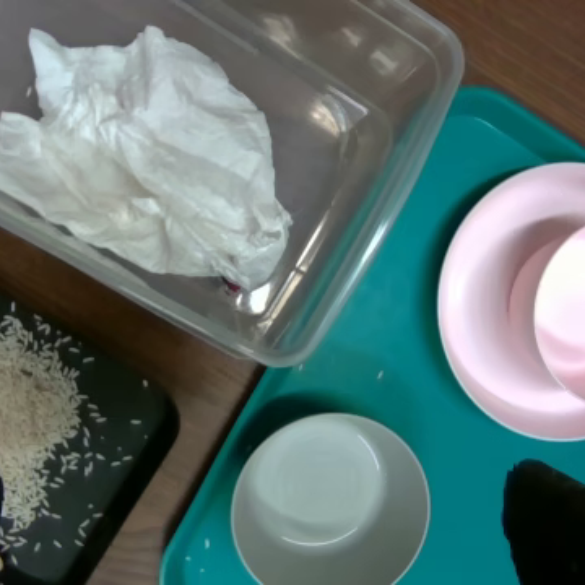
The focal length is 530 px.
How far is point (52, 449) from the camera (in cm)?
33.9
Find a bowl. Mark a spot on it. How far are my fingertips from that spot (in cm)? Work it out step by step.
Where the fingertips would meet: pixel (249, 481), depth: about 9.5 cm
Bowl: pixel (330, 501), depth: about 35.7 cm
Forward = object depth - fingertip depth = 35.7 - 9.5 = 26.2 cm
Right of the fingertips: about 5.2 cm
Down from the fingertips: about 10.6 cm
Straight-line distance = sqrt(forward^2 + right^2 + down^2) = sqrt(26.2^2 + 5.2^2 + 10.6^2) = 28.7 cm
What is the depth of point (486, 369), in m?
0.37
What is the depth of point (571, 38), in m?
0.37
